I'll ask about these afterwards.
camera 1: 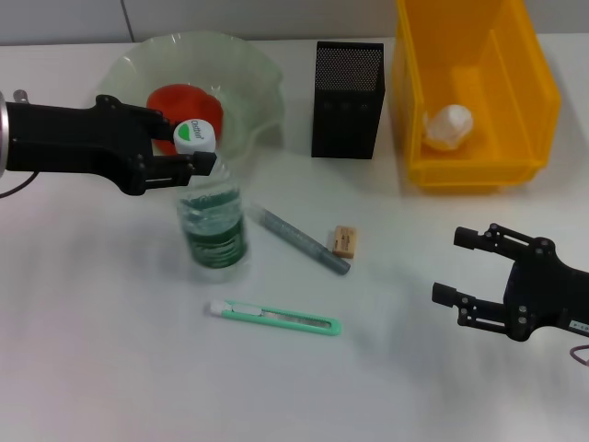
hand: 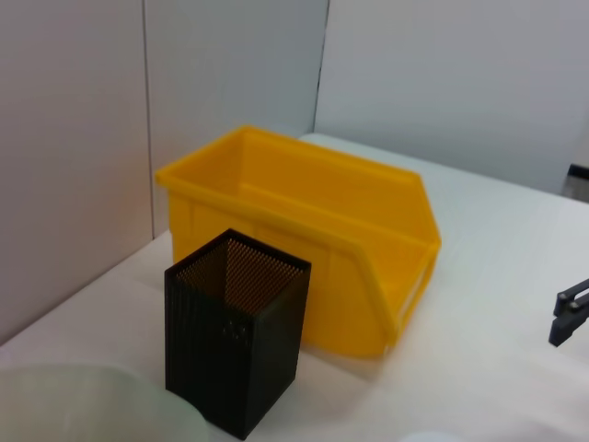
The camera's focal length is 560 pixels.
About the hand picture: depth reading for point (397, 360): 18.4 inches
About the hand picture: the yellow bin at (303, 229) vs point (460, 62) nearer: The yellow bin at (303, 229)
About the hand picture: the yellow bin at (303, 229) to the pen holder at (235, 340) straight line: 3.9 inches
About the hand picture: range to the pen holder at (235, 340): 13.7 inches
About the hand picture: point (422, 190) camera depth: 19.7 inches
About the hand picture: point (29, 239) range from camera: 17.4 inches
